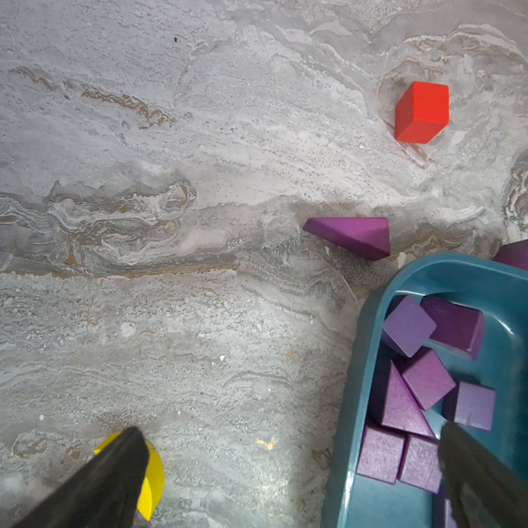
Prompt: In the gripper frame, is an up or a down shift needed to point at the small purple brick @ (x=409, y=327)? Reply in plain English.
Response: To aim directly at the small purple brick @ (x=409, y=327), the end effector must shift, in its own frame, down.

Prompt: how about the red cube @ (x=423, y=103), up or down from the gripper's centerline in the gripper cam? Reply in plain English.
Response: Shift up.

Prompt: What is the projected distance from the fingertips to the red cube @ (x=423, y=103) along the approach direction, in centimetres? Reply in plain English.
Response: 18.8 centimetres ahead.

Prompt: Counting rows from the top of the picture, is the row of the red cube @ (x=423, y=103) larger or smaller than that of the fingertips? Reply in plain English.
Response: The row number is smaller for the red cube @ (x=423, y=103).

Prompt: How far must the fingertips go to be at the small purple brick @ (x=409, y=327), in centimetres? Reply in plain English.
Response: Approximately 13.3 centimetres.

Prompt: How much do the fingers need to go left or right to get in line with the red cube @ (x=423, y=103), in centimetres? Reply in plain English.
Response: Roughly 9.9 centimetres right for the red cube @ (x=423, y=103).

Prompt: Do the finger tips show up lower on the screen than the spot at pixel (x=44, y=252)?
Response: Yes.

